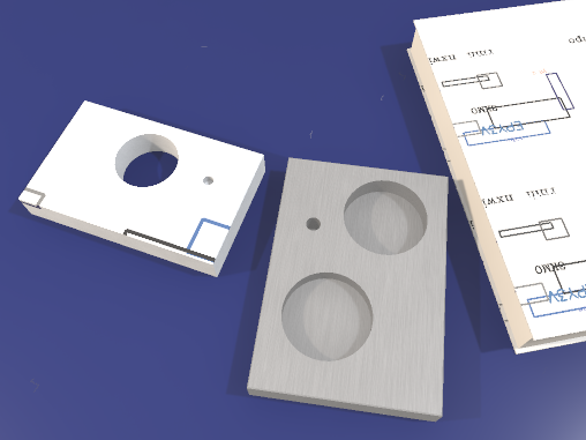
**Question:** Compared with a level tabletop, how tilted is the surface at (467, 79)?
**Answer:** About 0°

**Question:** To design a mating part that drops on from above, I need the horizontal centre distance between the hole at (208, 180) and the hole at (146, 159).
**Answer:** About 32 mm

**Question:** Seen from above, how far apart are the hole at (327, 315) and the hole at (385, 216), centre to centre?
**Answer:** About 54 mm

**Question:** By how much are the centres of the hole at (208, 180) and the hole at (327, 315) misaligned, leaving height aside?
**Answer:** About 84 mm

